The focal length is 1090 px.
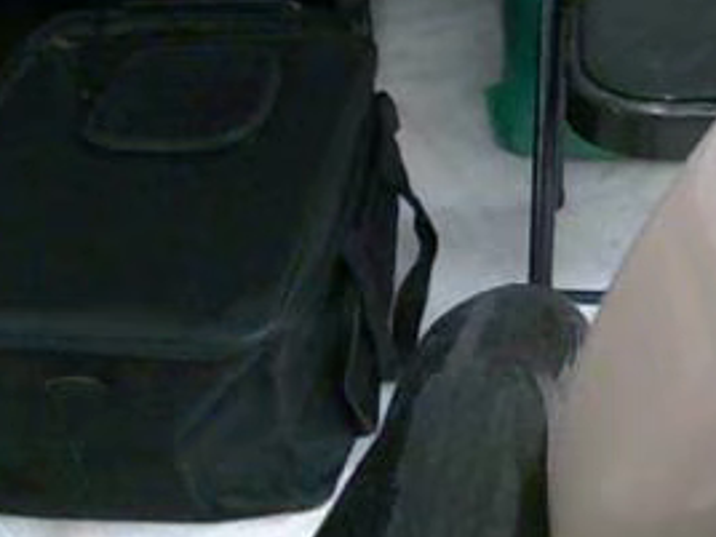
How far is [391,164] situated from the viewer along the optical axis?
0.979 metres

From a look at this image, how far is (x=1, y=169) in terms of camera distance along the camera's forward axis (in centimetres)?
91.7

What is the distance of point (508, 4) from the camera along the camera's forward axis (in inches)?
45.84

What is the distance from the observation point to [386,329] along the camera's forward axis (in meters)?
0.978

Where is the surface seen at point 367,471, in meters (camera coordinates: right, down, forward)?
(0.001, 0.013, 0.068)

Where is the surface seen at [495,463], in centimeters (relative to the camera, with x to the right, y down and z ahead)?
(0.8, 1.1, 6.2)

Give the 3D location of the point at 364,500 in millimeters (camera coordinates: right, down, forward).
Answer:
(1, 14, 64)

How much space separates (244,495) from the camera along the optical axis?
893 millimetres

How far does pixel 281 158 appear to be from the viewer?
2.930 feet

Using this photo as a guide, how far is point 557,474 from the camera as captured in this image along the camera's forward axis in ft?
0.205

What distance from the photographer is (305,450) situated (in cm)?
87.6

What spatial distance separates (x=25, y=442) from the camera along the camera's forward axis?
87.1cm
